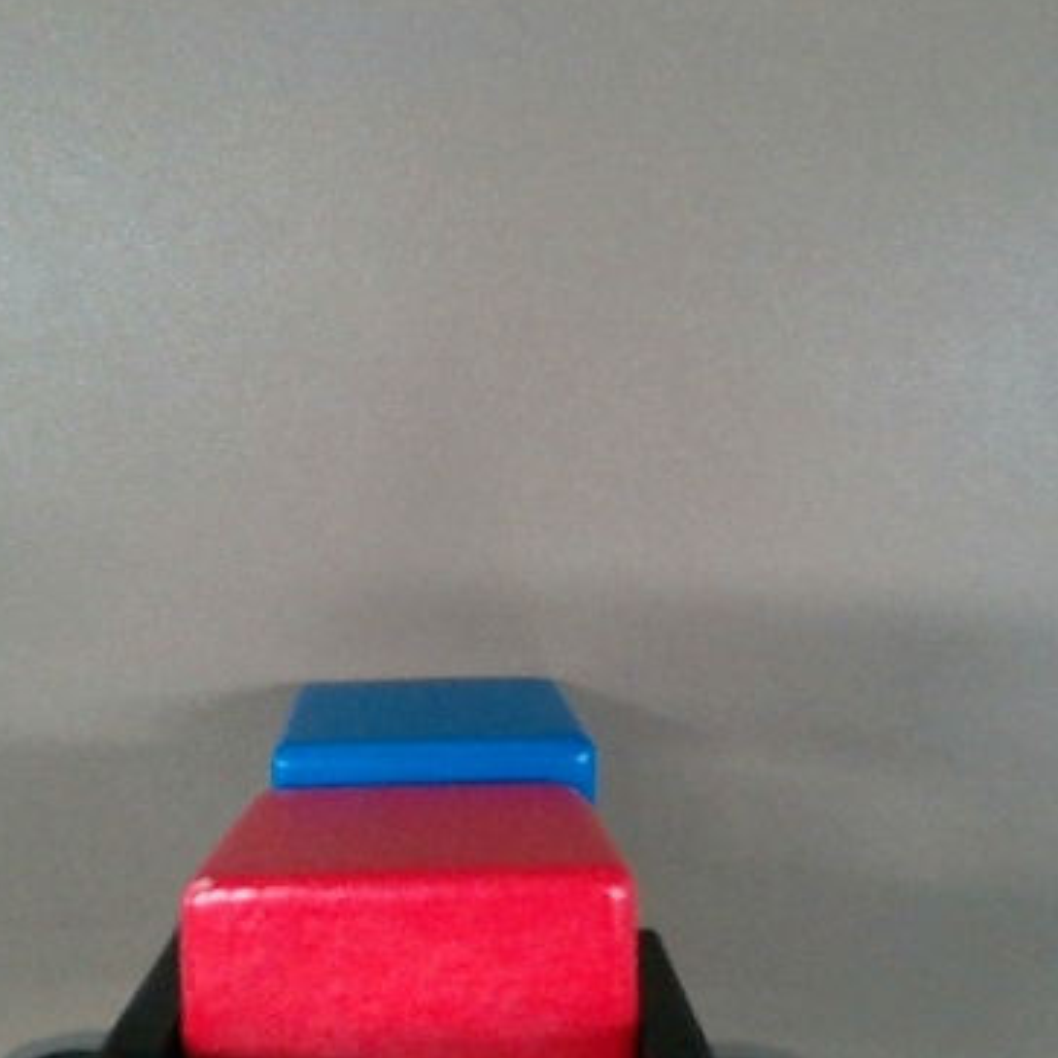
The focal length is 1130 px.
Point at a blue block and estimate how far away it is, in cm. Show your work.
Position in the image: (432, 733)
Opposite edges: (282, 726), (594, 740)
Size in pixels = sqrt((594 - 282)^2 + (740 - 726)^2) = 312 px
Actual size: about 5.2 cm
Distance = focal length * actual size / size in pixels = 1130 * 5.2 / 312 = 18.8 cm
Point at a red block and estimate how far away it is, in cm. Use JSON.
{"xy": [409, 1036], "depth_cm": 13.0}
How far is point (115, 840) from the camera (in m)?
0.215
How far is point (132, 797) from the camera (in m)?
0.214
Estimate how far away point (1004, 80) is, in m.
0.210
